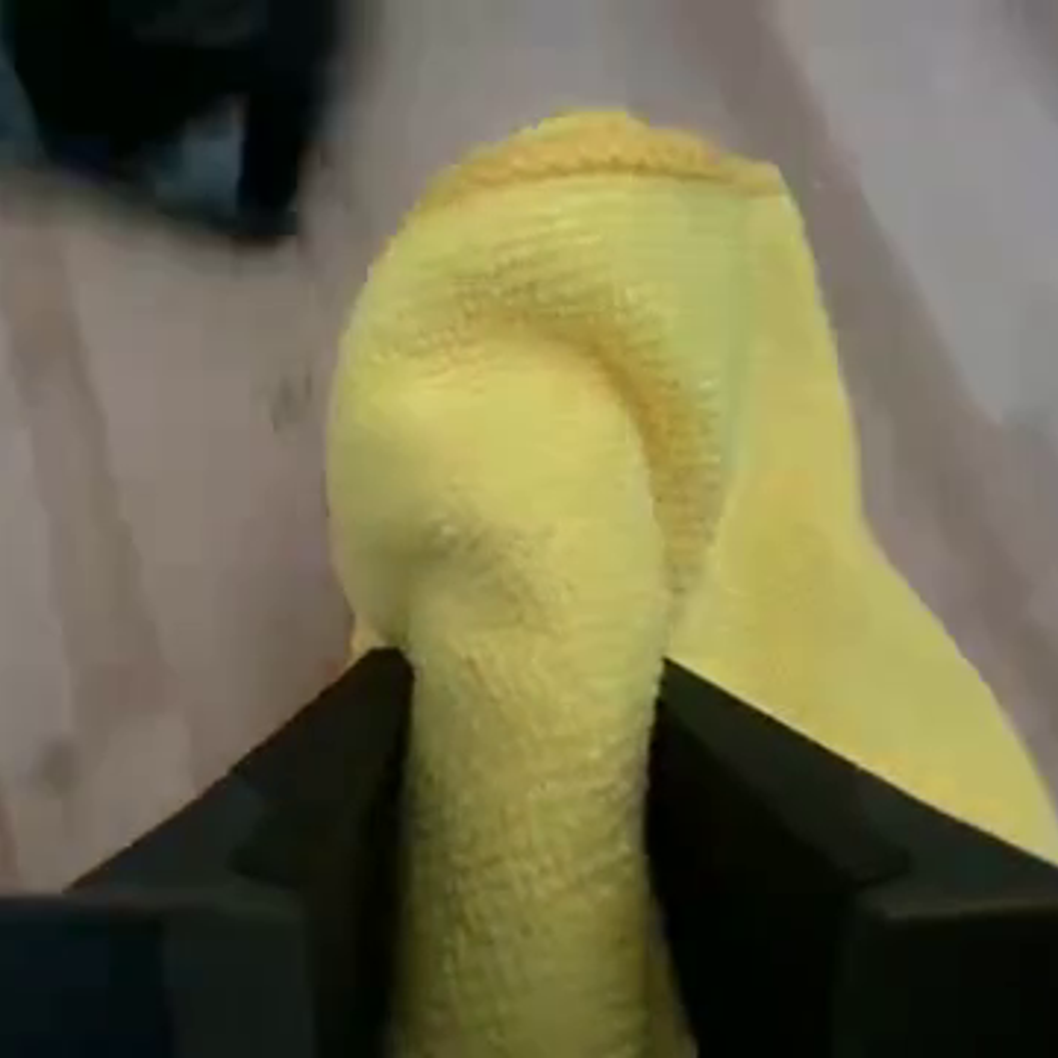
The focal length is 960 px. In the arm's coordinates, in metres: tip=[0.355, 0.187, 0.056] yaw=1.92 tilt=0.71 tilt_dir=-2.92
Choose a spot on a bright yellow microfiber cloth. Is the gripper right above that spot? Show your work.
Bright yellow microfiber cloth: pixel (592, 439)
Spot straight below the gripper: (524, 692)
Gap right in the image: about 0.004 m
Gap up in the image: about 0.022 m
Image right, in the arm's axes = (cos(yaw), sin(yaw)) = (cos(1.92), sin(1.92)) = (-0.342, 0.940)
Image up, in the arm's axes = (-sin(yaw), cos(yaw)) = (-0.940, -0.342)
Move = gap right * image right + gap up * image up = 0.004 * (-0.342, 0.940) + 0.022 * (-0.940, -0.342) = (-0.022, -0.004) m
New position = tip + move = (0.355, 0.187) + (-0.022, -0.004) = (0.333, 0.183) m
Length of the move = sqrt((-0.022)^2 + (-0.004)^2) = 0.022 m
Lined up (within 0.02 m)? 0.022 >= 0.02, so no
